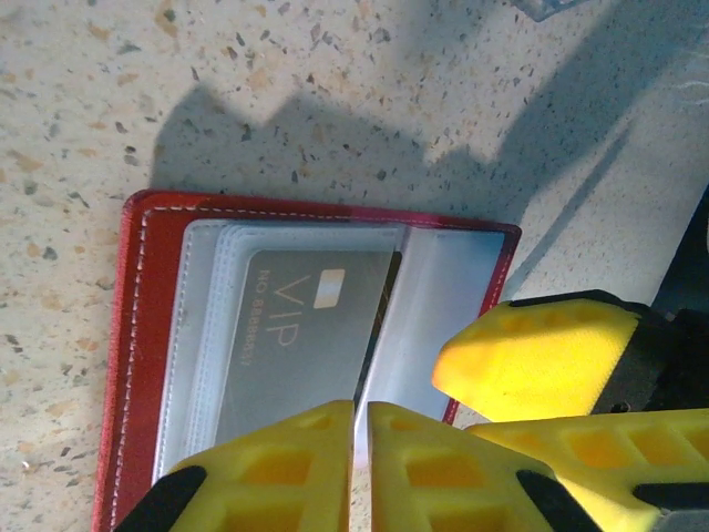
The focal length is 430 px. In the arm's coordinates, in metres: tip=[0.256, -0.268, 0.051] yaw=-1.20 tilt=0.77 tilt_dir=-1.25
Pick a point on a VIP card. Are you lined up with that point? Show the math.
VIP card: pixel (298, 333)
Going straight down, the gripper lands at: (283, 359)
Gap right in the image: about 0.005 m
Gap up in the image: about 0.005 m
Image right, in the arm's axes = (cos(yaw), sin(yaw)) = (cos(-1.20), sin(-1.20)) = (0.362, -0.932)
Image up, in the arm's axes = (-sin(yaw), cos(yaw)) = (0.932, 0.362)
Move = gap right * image right + gap up * image up = 0.005 * (0.362, -0.932) + 0.005 * (0.932, 0.362) = (0.006, -0.003) m
New position = tip + move = (0.256, -0.268) + (0.006, -0.003) = (0.262, -0.271) m
Distance to move = sqrt(0.006^2 + (-0.003)^2) = 0.007 m
Lined up (within 0.02 m)? 0.007 < 0.02, so yes
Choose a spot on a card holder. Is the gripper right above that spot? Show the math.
Card holder: pixel (133, 333)
Going straight down, the gripper lands at: (283, 359)
Gap right in the image: about -0.031 m
Gap up in the image: about 0.022 m
Image right, in the arm's axes = (cos(yaw), sin(yaw)) = (cos(-1.20), sin(-1.20)) = (0.362, -0.932)
Image up, in the arm's axes = (-sin(yaw), cos(yaw)) = (0.932, 0.362)
Move = gap right * image right + gap up * image up = -0.031 * (0.362, -0.932) + 0.022 * (0.932, 0.362) = (0.009, 0.037) m
New position = tip + move = (0.256, -0.268) + (0.009, 0.037) = (0.265, -0.231) m
Distance to move = sqrt(0.009^2 + 0.037^2) = 0.038 m
Lined up (within 0.02 m)? 0.038 >= 0.02, so no
